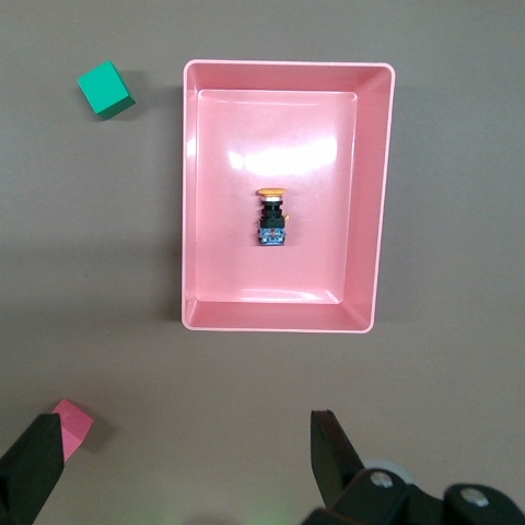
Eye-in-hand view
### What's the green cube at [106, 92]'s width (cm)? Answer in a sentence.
The true width of the green cube at [106, 92] is 5.0 centimetres.

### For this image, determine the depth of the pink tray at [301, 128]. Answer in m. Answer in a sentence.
From where the picture was taken, the pink tray at [301, 128] is about 0.580 metres away.

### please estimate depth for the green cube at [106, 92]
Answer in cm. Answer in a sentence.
The green cube at [106, 92] is at a depth of 53.0 centimetres.

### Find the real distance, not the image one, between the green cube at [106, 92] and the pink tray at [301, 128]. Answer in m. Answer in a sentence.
The distance from the green cube at [106, 92] to the pink tray at [301, 128] is 0.261 metres.

